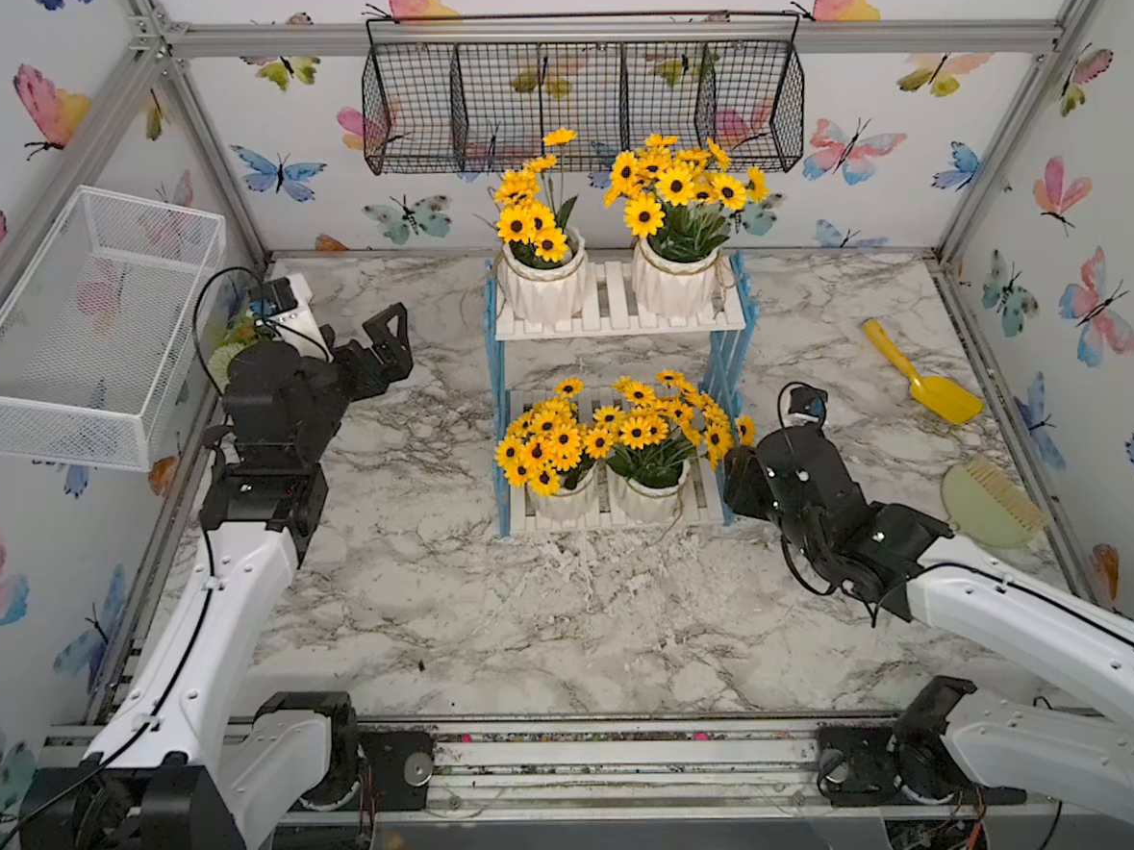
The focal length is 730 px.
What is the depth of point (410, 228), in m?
1.24
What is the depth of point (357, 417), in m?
1.03
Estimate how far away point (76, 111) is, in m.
0.83
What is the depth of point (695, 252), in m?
0.75
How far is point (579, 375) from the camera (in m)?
1.08
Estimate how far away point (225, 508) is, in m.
0.56
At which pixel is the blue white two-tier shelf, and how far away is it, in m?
(612, 413), 0.826 m
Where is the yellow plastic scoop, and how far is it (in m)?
(937, 390), 1.058 m
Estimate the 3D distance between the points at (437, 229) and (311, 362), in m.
0.66
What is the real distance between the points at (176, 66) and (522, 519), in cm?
75.5
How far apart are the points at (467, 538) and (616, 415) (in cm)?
26.5
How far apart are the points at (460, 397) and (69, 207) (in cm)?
52.4
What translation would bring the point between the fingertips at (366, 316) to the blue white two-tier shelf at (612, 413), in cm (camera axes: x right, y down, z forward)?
26.8, 11.0, 4.0
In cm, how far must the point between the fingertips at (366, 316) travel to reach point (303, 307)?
11.0
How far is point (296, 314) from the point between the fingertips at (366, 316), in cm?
11.2
